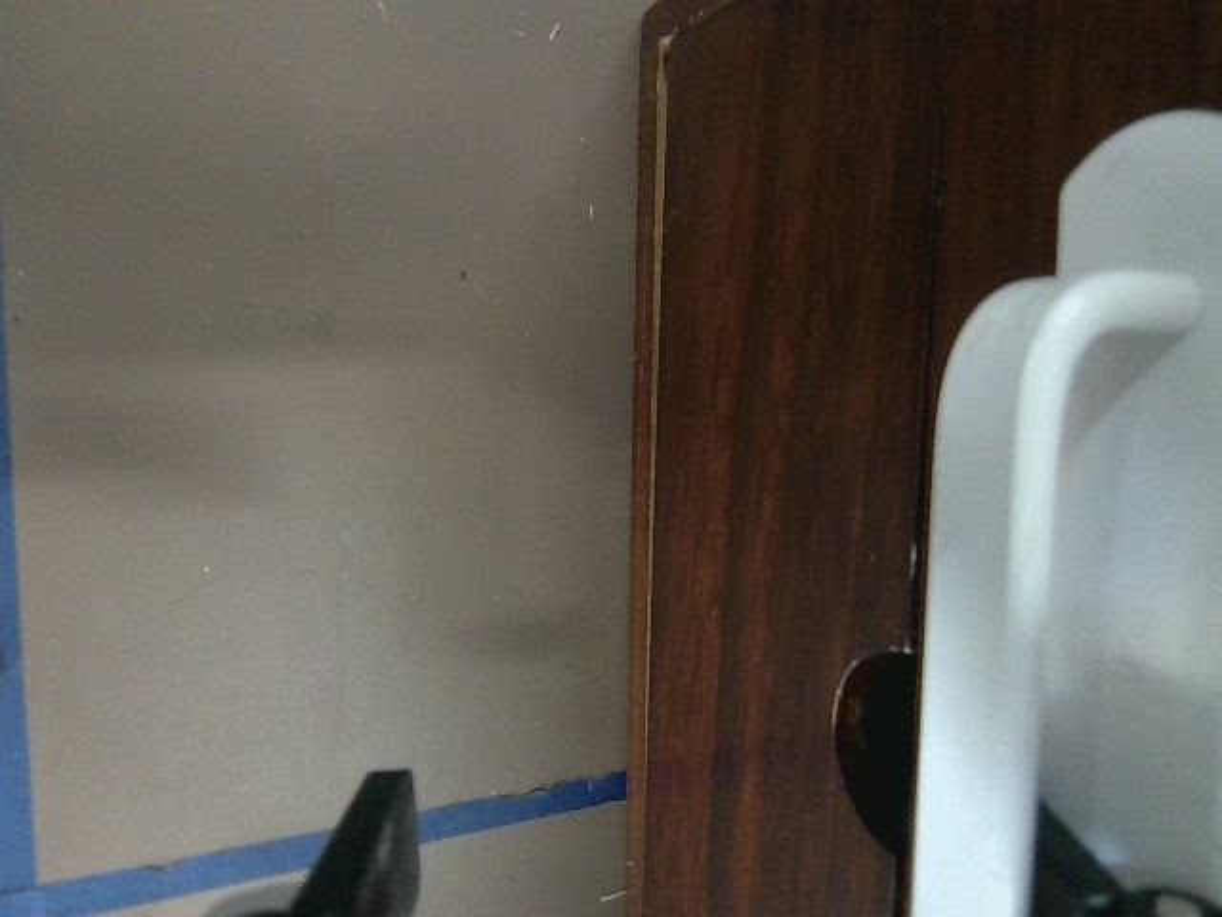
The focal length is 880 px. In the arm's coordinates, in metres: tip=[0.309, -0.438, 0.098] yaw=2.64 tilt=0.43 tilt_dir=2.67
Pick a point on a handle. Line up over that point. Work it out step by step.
Handle: at (1037, 459)
Spot straight below the gripper: (506, 638)
Error right in the picture ≈ 0.012 m
Error up in the picture ≈ 0.063 m
Picture right, in the arm's axes = (cos(yaw), sin(yaw)) = (cos(2.64), sin(2.64)) = (-0.877, 0.481)
Picture up, in the arm's axes = (-sin(yaw), cos(yaw)) = (-0.481, -0.877)
Move = error right × picture right + error up × picture up = 0.012 × (-0.877, 0.481) + 0.063 × (-0.481, -0.877) = (-0.041, -0.049) m
New position = tip + move = (0.309, -0.438) + (-0.041, -0.049) = (0.268, -0.487) m
Length of the move = √((-0.041)² + (-0.049)²) = 0.064 m
Already lined up (within 0.02 m)? 0.064 ≥ 0.02, so no
